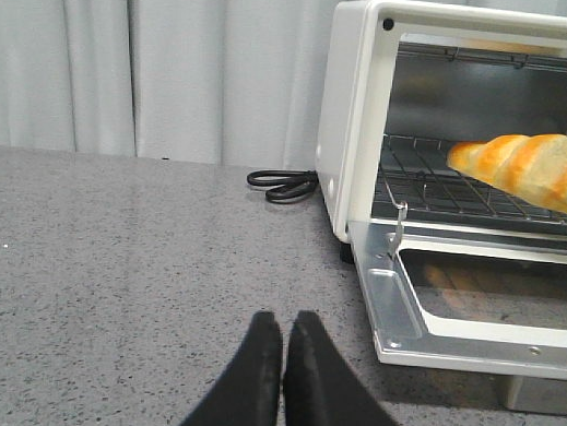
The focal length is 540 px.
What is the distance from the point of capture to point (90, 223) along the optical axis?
46.9cm

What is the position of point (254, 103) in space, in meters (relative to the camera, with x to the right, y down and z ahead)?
(-0.037, -0.136, 0.664)

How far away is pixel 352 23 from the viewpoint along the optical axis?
0.418 m

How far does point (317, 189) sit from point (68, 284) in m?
0.313

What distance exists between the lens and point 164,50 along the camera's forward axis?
0.624 metres

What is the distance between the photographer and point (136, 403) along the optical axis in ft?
0.891

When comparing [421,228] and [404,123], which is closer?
[421,228]

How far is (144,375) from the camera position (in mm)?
292

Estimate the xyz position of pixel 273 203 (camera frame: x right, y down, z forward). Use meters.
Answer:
(-0.010, -0.010, 0.561)

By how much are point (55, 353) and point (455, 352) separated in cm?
21.4

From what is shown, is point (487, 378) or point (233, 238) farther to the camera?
point (233, 238)

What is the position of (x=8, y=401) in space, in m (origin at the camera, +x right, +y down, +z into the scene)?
(-0.132, 0.090, 0.265)

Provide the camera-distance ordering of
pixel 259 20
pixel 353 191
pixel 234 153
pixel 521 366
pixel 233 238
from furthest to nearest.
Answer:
pixel 234 153 > pixel 259 20 > pixel 233 238 > pixel 353 191 > pixel 521 366

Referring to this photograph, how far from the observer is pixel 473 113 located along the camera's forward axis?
0.592 metres

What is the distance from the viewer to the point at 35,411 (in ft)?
0.855

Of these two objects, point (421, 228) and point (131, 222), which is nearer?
point (421, 228)

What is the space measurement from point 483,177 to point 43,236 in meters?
0.348

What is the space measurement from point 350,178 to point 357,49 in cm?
9.4

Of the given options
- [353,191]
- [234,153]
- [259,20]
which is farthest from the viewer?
[234,153]

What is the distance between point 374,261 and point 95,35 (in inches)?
17.34

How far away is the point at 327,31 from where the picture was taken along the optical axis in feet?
2.048

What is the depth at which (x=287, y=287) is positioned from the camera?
0.394 metres

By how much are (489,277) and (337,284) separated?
0.131 metres
